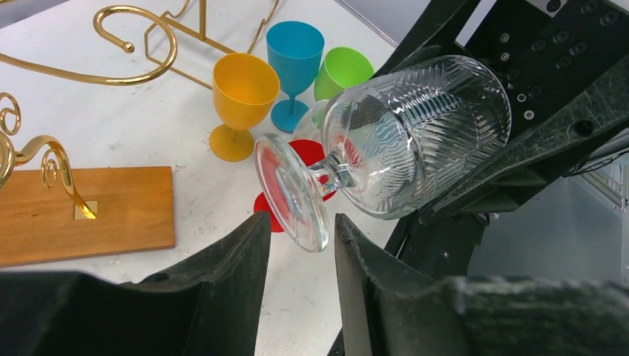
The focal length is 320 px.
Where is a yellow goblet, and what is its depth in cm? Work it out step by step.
Pixel: (245, 77)
Endpoints: (214, 106), (269, 109)
Size in pixels = √((269 − 214)² + (109 − 106)²) = 55 px
True size ≈ 7.2 cm
Depth = focal length × true size / size in pixels = 320 × 7.2 / 55 = 41.9 cm
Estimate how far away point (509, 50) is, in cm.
18.5
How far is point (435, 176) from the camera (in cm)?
14.4
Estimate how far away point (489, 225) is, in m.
0.67
